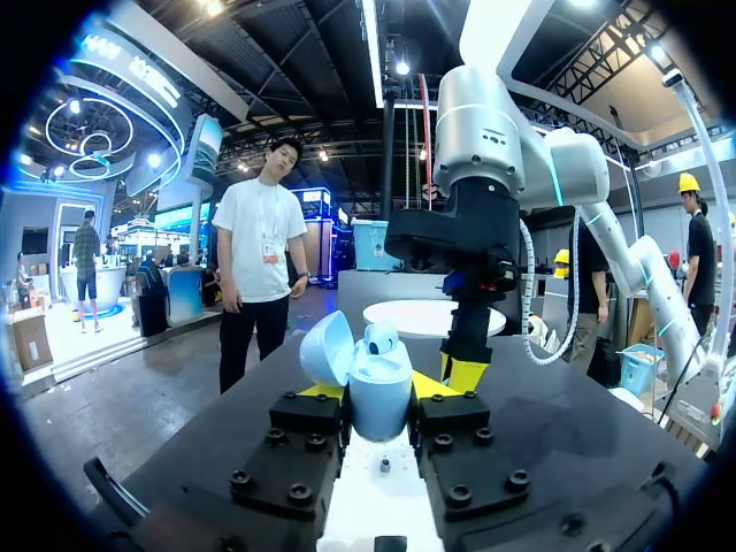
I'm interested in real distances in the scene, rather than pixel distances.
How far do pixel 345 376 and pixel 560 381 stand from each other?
0.46 metres

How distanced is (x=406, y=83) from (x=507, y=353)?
3297mm

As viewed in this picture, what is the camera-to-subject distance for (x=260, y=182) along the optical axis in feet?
3.28

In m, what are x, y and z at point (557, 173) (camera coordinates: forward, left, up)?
(0.190, -0.193, 0.118)

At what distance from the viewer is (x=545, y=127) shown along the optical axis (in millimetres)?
2525

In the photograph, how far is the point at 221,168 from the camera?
4725mm

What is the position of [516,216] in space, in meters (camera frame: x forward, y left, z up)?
(0.179, -0.119, 0.056)

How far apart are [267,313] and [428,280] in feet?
2.99

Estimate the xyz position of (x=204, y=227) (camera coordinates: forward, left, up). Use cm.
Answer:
(440.9, 402.2, 125.4)

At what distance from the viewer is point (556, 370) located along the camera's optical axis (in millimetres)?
384

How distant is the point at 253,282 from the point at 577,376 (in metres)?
1.19

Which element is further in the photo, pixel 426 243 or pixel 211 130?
pixel 211 130

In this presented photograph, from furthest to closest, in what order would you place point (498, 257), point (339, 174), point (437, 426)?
point (339, 174) → point (498, 257) → point (437, 426)

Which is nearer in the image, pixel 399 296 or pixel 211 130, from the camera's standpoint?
pixel 399 296

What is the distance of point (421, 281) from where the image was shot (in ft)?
4.64

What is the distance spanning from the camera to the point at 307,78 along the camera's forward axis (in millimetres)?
2694

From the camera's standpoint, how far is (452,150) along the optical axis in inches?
7.44

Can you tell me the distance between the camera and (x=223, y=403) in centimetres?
27.6

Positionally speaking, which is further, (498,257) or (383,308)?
(383,308)

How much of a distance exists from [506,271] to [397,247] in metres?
0.09

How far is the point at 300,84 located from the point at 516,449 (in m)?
4.55

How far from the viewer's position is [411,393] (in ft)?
0.31

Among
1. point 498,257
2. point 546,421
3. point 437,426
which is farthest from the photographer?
point 546,421
